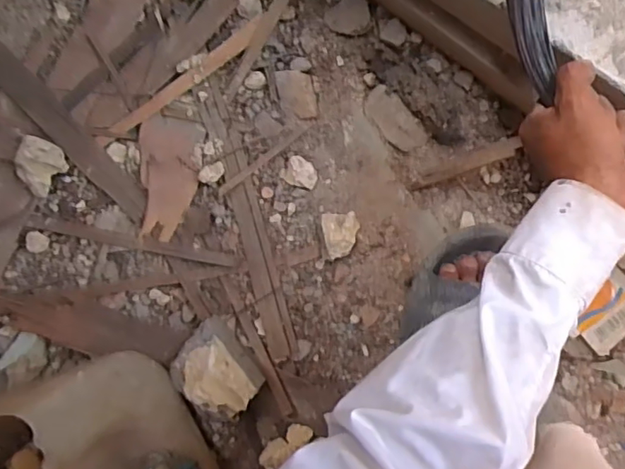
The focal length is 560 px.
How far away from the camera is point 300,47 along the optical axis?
58.3 centimetres

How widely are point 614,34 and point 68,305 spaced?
1.893ft

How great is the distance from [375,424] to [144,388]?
0.293 meters

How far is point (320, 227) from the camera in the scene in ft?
1.955

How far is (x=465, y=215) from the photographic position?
1.883ft

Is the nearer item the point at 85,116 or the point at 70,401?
the point at 70,401

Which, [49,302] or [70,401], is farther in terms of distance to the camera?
[49,302]

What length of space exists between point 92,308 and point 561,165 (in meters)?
0.483

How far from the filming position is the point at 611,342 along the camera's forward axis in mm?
544

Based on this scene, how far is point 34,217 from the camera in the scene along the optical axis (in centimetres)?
62.2

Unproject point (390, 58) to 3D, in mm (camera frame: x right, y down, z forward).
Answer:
(80, -178, 564)

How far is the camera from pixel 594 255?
1.163 ft

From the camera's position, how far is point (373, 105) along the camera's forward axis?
1.889ft

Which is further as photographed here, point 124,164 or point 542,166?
point 124,164

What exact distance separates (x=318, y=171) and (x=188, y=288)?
190mm

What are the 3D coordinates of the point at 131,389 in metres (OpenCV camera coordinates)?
(-0.164, 0.141, 0.515)

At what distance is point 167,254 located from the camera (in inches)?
24.28

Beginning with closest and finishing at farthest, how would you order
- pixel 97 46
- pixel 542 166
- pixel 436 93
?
1. pixel 542 166
2. pixel 436 93
3. pixel 97 46

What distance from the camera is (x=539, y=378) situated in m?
0.341

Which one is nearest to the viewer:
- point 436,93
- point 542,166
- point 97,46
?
point 542,166

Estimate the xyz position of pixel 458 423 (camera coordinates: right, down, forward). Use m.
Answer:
(0.082, 0.106, 0.309)

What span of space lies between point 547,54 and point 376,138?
0.204m

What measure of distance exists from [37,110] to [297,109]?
0.896ft
